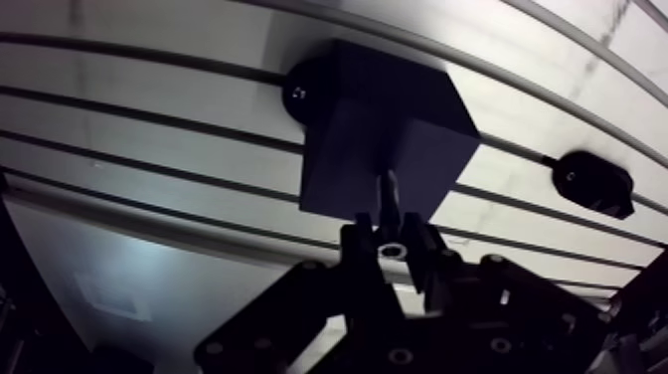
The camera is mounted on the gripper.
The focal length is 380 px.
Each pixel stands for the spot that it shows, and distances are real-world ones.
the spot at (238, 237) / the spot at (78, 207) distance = 16.5 cm
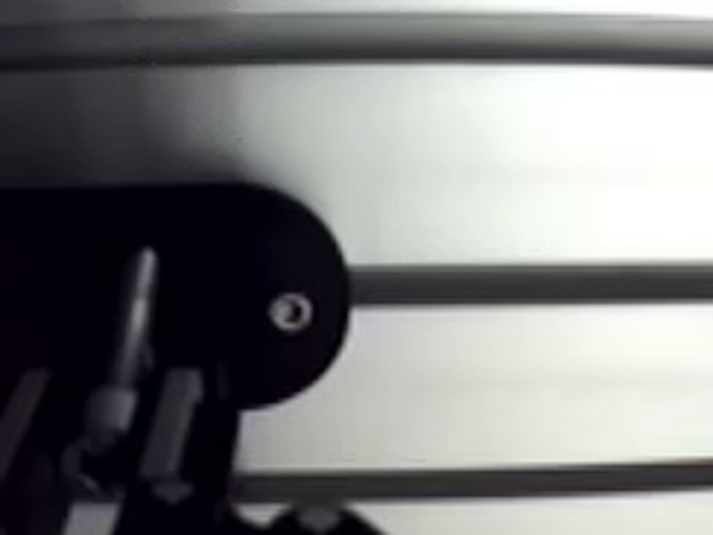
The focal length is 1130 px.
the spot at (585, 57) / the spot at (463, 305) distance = 5.5 cm
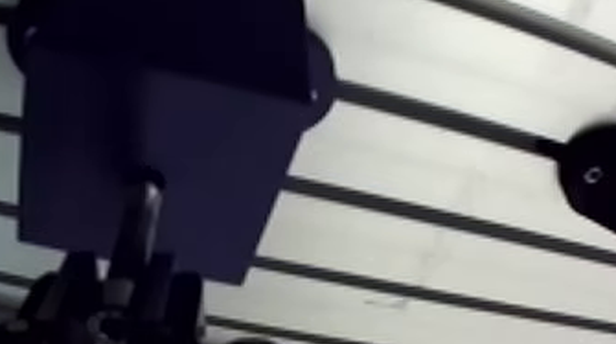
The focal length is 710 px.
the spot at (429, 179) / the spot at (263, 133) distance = 12.3 cm
